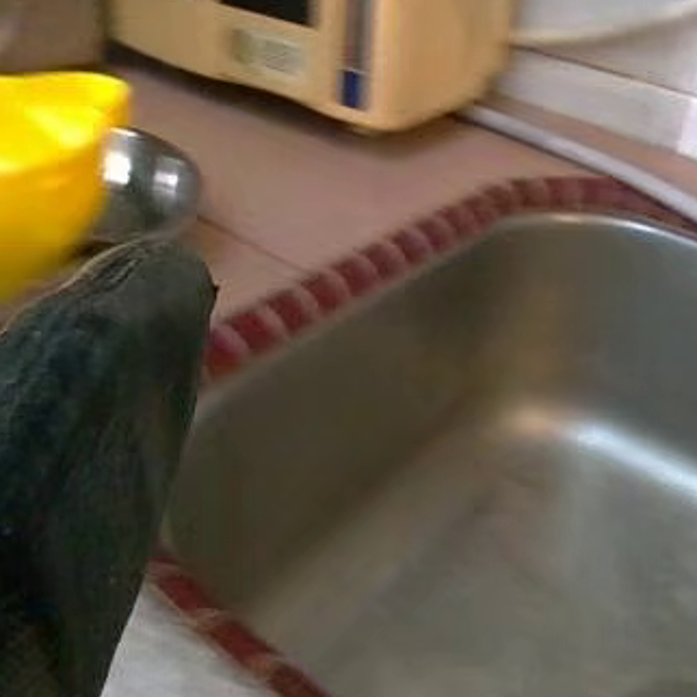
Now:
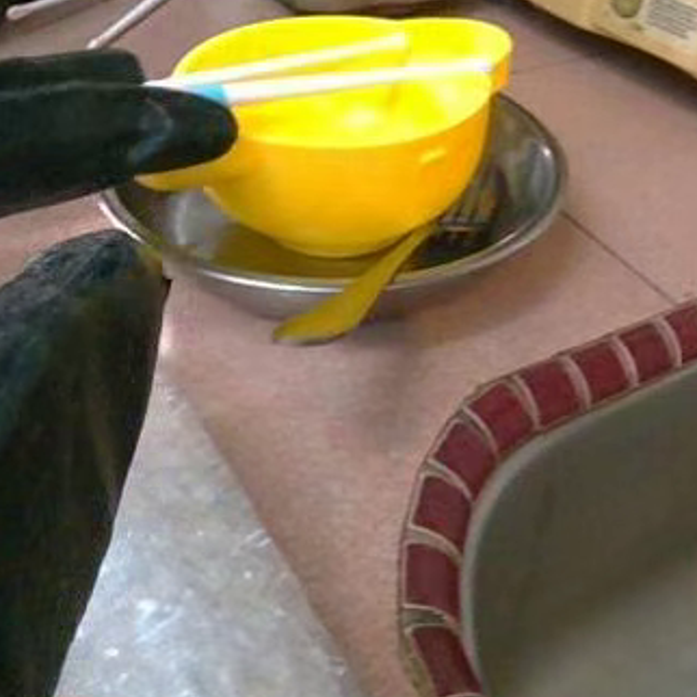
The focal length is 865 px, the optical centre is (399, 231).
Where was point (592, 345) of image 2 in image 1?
[243, 313]
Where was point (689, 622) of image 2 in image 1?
[378, 553]
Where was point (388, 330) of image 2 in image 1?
hidden
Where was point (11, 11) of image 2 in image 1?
out of view
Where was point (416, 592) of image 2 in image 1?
hidden
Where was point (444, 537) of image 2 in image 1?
hidden
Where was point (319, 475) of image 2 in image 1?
hidden
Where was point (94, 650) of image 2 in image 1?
out of view
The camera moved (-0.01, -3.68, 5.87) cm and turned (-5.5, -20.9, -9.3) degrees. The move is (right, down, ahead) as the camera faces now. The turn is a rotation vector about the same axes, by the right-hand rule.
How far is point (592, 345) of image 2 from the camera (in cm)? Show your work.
Match in image 1: (243, 313)
Lens distortion: small
Without the rotation = (243, 313) rotated by (5.5, 20.9, 9.3) degrees = (556, 229)
Parallax in y = 229 − 345 = -116 px
Pixels from centre = 229 − 231 = -2 px
Depth = (focal length × move down − pixels from centre × move ahead) / parallax = (865 × (-3.68) − (-2) × 5.87) / (-116) = (-3183.2 − (-11.74)) / (-116) = -3171.46 / (-116) = 27.3 cm
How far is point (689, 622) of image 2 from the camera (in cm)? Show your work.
Match in image 1: (378, 553)
Lens distortion: small
Without the rotation = (378, 553) rotated by (5.5, 20.9, 9.3) degrees = (652, 492)
Parallax in y = 492 − 622 = -130 px
Pixels from centre = 492 − 231 = 261 px
Depth = (focal length × move down − pixels from centre × move ahead) / parallax = (865 × (-3.68) − 261 × 5.87) / (-130) = (-3183.2 − 1532.07) / (-130) = -4715.27 / (-130) = 36.3 cm
